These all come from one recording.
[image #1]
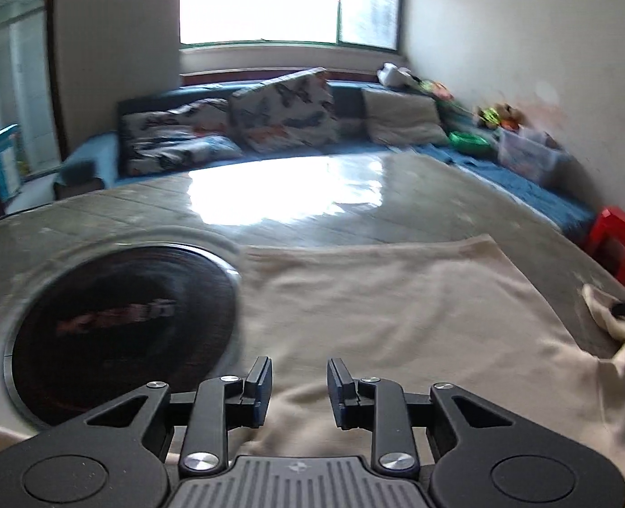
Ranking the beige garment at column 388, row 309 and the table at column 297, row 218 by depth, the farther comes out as the table.
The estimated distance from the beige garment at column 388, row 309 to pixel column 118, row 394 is 22 cm.
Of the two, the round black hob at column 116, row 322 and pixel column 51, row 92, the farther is pixel column 51, row 92.
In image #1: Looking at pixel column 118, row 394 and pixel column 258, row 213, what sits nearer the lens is pixel column 118, row 394.
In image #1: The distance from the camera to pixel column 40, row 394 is 18 cm.
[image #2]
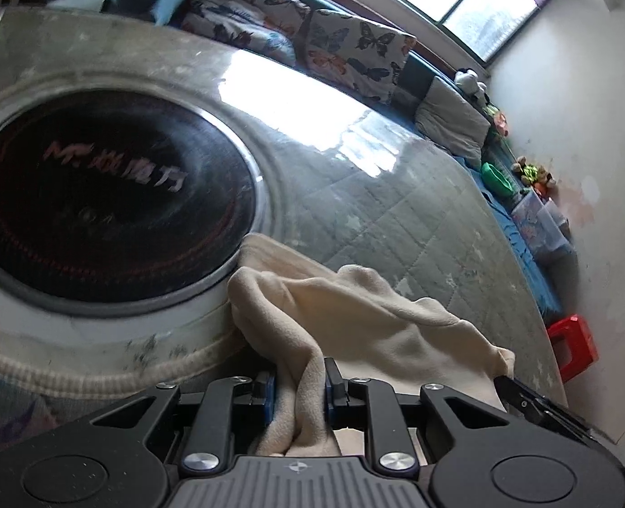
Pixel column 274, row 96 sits 39 cm from the camera.
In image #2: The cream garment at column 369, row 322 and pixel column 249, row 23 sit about 169 cm from each other.
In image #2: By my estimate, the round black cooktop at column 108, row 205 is 19 cm from the camera.
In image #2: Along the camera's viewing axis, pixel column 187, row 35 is 40 cm out.
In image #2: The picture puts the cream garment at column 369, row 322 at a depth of 20 cm.
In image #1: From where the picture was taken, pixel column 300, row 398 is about 19 cm away.
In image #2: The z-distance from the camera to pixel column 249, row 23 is 136 cm.
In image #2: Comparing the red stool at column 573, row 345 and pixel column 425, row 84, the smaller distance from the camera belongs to the red stool at column 573, row 345.
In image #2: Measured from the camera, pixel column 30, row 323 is 12 cm away.
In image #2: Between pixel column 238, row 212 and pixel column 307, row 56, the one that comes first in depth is pixel column 238, row 212.
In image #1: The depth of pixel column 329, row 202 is 45 cm.
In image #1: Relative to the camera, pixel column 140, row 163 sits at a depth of 146 cm.
